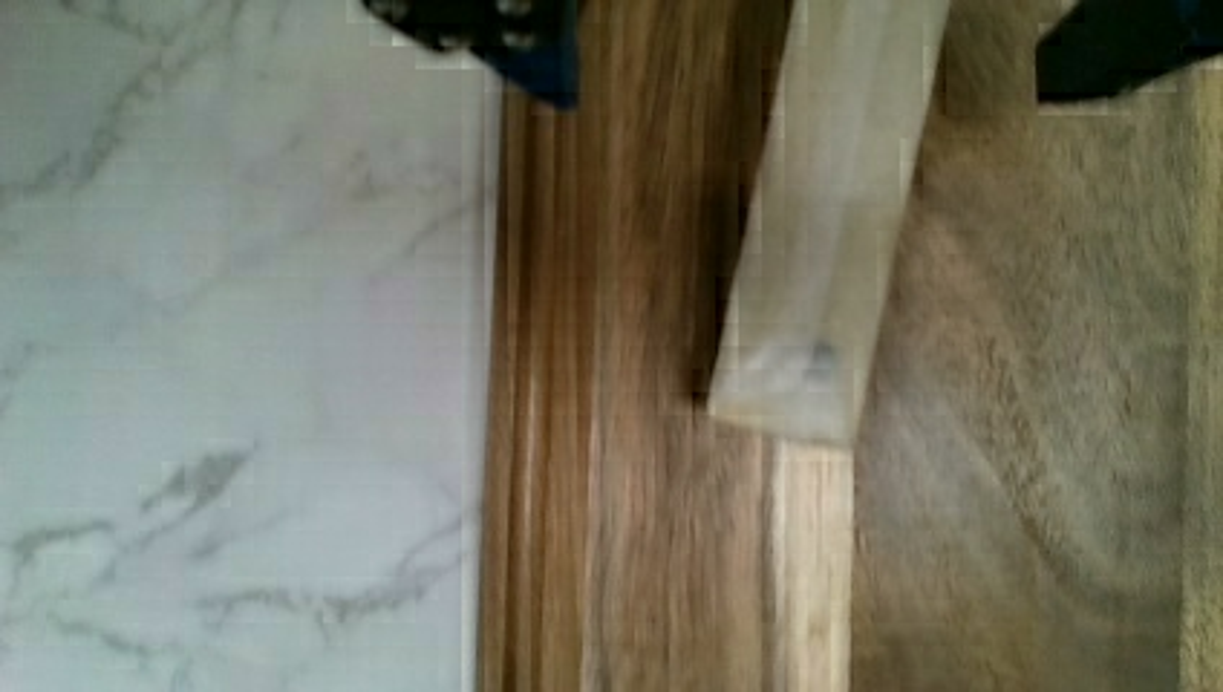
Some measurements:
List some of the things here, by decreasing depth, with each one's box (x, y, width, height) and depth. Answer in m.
- wooden cutting board: [482, 0, 741, 692]; 0.207 m
- pale beige rectangular block: [710, 0, 239, 447]; 0.177 m

